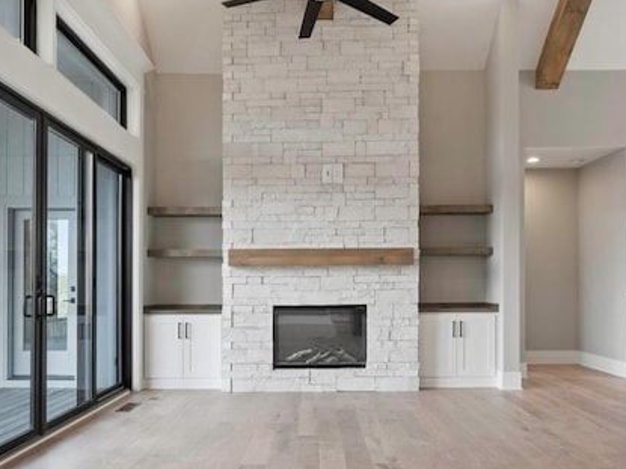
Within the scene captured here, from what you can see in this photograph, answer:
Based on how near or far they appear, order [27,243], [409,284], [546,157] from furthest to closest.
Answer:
[546,157]
[409,284]
[27,243]

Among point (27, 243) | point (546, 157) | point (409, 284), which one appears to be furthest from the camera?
point (546, 157)

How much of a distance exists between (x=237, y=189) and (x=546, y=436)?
144 inches

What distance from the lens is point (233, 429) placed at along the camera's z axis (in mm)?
3988

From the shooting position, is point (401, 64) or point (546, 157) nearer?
point (401, 64)

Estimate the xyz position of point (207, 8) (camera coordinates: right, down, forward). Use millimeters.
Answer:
(-1123, -2409, 5899)

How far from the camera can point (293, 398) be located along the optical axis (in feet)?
16.7

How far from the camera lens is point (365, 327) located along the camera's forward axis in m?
5.55

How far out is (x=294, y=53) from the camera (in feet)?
18.9

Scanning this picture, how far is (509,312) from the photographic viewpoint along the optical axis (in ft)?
18.0

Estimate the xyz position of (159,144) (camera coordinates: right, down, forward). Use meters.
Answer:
(-1.80, -1.05, 6.41)

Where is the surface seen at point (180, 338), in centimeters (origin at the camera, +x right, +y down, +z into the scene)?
(-139, 110, 562)

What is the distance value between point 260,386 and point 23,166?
9.95ft

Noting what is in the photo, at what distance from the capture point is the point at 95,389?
185 inches

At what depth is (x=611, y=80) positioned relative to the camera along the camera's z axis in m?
6.46

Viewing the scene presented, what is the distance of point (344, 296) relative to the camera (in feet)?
18.2

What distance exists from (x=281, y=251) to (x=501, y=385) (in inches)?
105

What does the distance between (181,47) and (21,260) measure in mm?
3478

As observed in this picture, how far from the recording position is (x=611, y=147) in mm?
6469

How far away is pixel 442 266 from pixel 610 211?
2.33 metres

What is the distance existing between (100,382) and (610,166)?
20.9 feet

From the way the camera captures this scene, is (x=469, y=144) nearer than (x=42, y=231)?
No

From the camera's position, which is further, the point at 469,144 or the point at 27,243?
the point at 469,144
